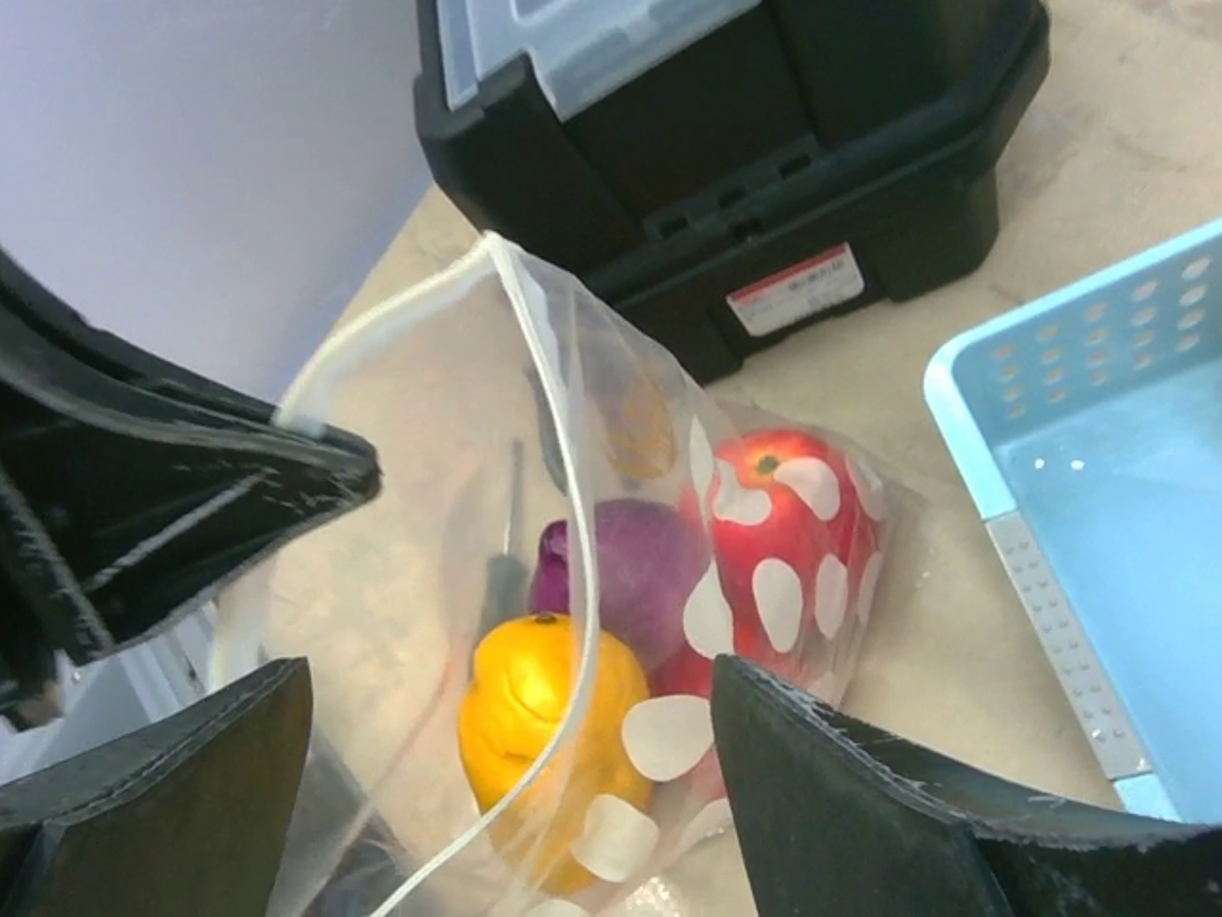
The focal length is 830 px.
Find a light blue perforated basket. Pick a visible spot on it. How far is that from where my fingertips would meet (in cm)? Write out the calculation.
Where the fingertips would meet: pixel (503, 673), depth ≈ 14.6 cm
Light blue perforated basket: pixel (1140, 491), depth ≈ 30.8 cm
Ahead = object depth − fingertip depth = 30.8 − 14.6 = 16.2 cm
Right of the fingertips ≈ 23.7 cm
Down from the fingertips ≈ -2.7 cm
Straight-line distance = √(ahead² + right² + down²) = √(16.2² + 23.7² + (-2.7)²) = 28.8 cm
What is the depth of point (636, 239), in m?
0.321
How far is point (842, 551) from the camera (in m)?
0.312
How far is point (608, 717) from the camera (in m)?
0.233
